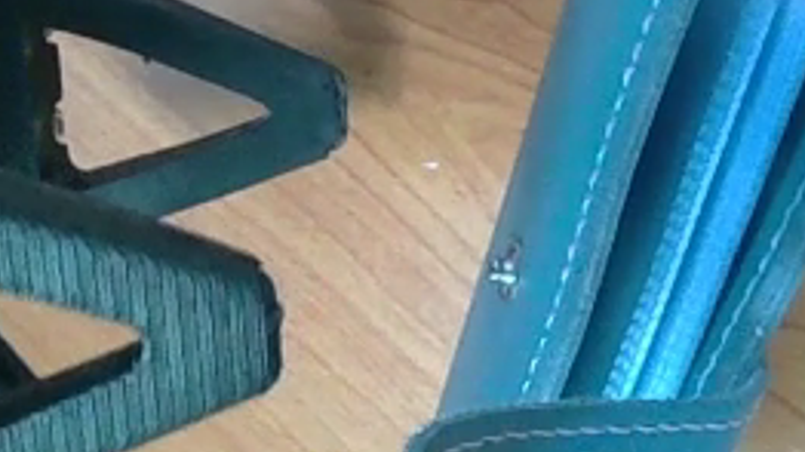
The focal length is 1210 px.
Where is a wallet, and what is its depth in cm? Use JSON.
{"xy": [735, 44], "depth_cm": 12.3}
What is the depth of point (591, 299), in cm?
13.1
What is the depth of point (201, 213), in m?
0.267
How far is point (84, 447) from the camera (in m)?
0.134
